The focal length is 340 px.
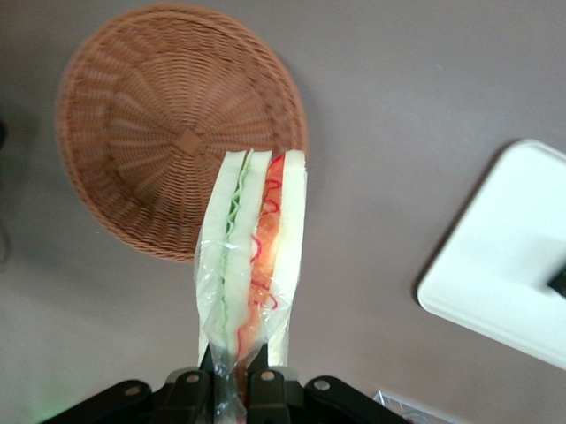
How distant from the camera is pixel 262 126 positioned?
1.388ft

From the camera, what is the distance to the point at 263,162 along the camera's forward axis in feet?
0.587

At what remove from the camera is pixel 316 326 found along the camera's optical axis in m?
0.528

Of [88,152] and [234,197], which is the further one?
[88,152]

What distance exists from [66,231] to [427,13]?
21.90 inches

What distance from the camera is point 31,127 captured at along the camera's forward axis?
1.482 ft

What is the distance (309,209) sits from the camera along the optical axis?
471 millimetres

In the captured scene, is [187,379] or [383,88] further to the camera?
[383,88]

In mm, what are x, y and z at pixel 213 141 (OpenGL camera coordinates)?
(-91, 95, -434)

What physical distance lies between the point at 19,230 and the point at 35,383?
283 millimetres

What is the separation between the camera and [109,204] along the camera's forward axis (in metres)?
0.434

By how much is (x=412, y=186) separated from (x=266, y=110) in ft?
0.706

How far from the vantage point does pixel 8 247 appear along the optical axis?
1.670ft

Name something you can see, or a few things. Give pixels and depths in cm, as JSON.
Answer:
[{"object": "cream tray", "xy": [503, 275], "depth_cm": 48.9}, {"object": "reddish-brown wicker basket", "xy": [167, 132], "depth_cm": 43.1}, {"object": "sandwich", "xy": [252, 257], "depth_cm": 14.4}]

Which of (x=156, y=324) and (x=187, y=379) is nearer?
(x=187, y=379)

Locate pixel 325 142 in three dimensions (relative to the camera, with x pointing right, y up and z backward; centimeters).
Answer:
(5.1, 9.5, -44.2)

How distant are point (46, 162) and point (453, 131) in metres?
0.541

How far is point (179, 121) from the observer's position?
16.83 inches
